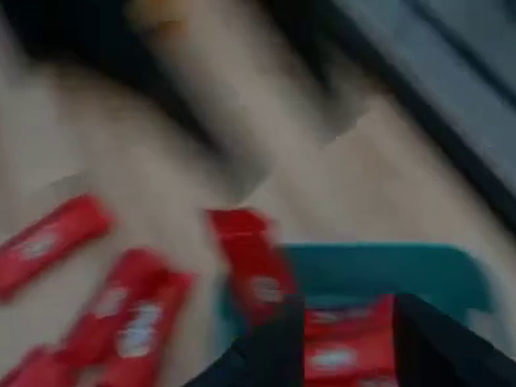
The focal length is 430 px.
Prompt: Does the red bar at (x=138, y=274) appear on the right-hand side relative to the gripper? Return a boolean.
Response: false

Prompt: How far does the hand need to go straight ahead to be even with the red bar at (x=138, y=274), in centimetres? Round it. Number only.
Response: 15

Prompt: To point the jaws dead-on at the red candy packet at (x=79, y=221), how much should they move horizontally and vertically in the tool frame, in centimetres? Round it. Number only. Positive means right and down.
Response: (-16, 4)

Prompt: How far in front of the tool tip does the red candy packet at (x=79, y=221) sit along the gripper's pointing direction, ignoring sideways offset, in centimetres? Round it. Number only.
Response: 18

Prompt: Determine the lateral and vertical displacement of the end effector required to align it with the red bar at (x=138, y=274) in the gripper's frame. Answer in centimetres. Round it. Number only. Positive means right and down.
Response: (-11, 6)

